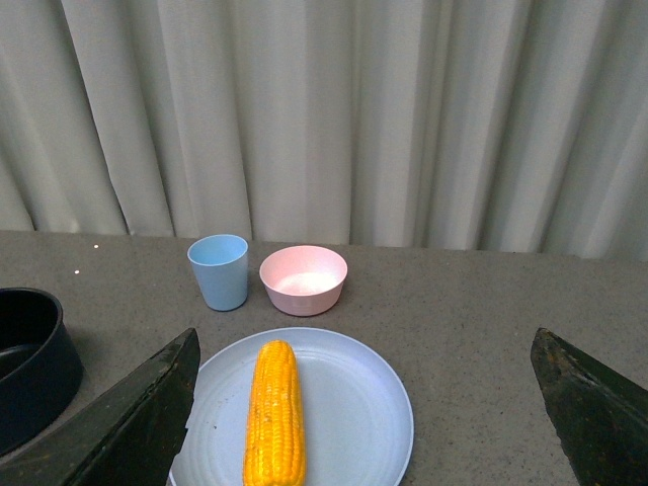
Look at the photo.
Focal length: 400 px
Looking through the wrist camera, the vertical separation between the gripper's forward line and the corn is 228 mm down.
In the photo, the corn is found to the left of the gripper.
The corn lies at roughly 323 mm from the camera.
